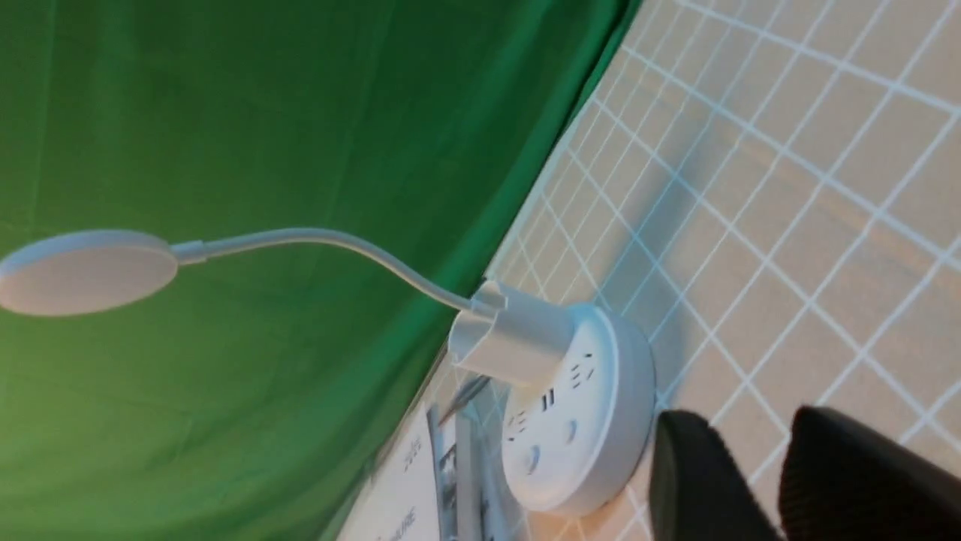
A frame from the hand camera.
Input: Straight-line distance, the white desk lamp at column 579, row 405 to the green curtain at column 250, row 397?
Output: approximately 48.4 cm
